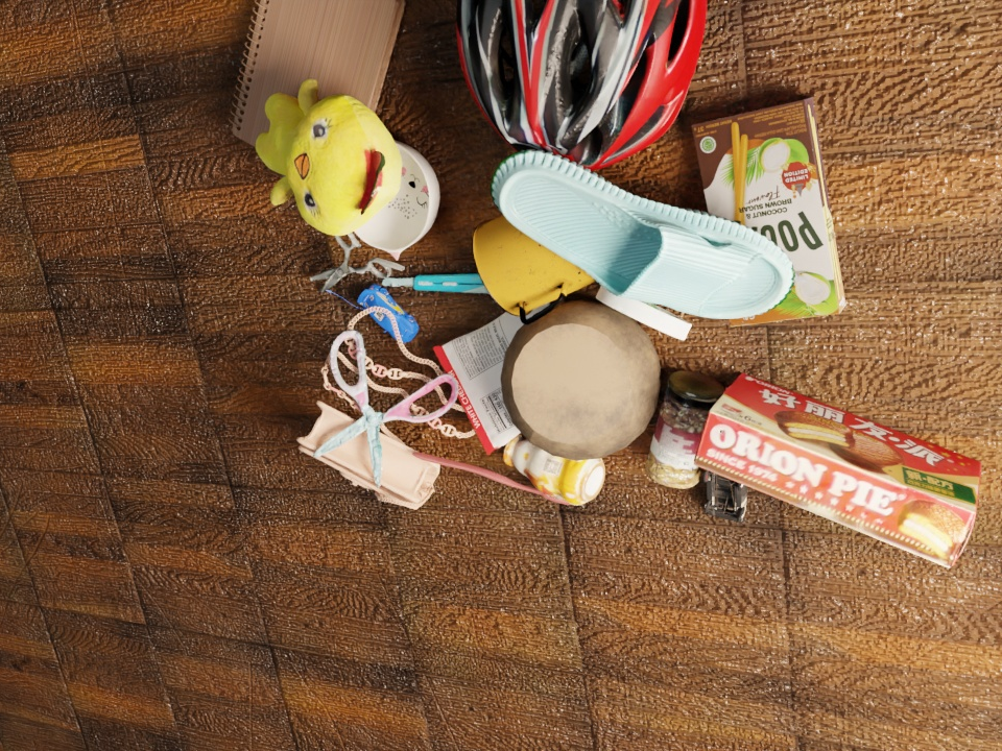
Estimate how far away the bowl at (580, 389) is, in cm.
94.1
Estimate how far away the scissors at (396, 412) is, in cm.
102.4
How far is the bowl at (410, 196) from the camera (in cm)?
100.1
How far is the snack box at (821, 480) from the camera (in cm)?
86.0
